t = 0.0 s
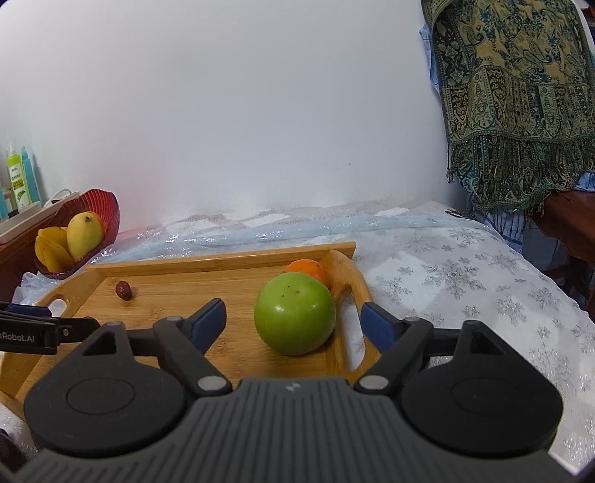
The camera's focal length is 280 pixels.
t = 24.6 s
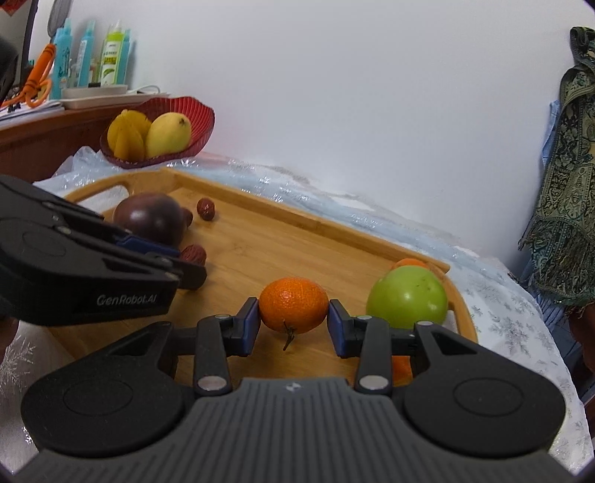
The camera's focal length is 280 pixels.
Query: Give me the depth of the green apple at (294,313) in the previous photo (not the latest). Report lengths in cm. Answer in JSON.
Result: {"value_cm": 17.1}
